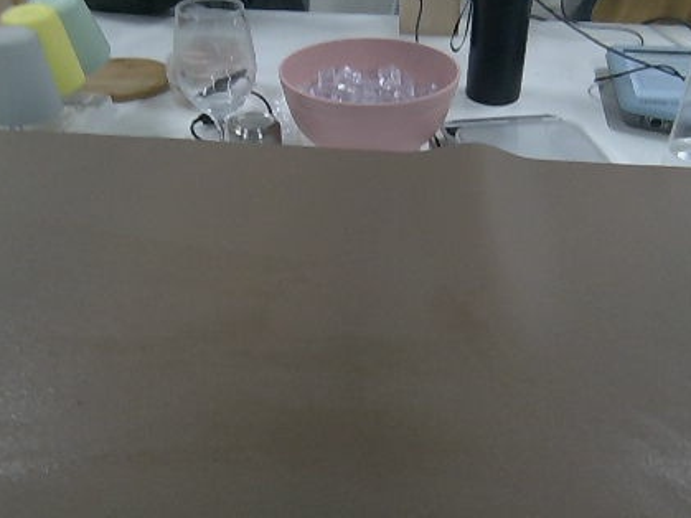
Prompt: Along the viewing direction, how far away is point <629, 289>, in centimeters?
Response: 49.9 cm

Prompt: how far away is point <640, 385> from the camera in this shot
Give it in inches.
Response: 16.9 in

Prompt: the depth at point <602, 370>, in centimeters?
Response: 43.7 cm

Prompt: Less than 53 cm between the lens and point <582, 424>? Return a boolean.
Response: true

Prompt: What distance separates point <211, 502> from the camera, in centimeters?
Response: 36.7 cm

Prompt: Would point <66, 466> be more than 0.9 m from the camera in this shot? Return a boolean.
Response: false

